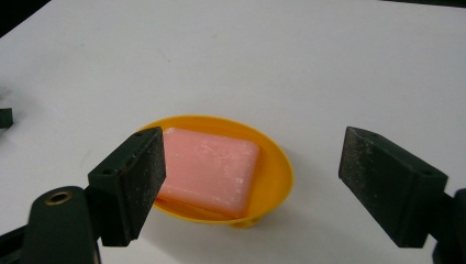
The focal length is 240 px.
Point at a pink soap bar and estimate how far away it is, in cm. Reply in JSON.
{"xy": [209, 160], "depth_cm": 16.7}
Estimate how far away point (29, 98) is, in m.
0.316
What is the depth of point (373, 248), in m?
0.171
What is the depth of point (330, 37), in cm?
28.9
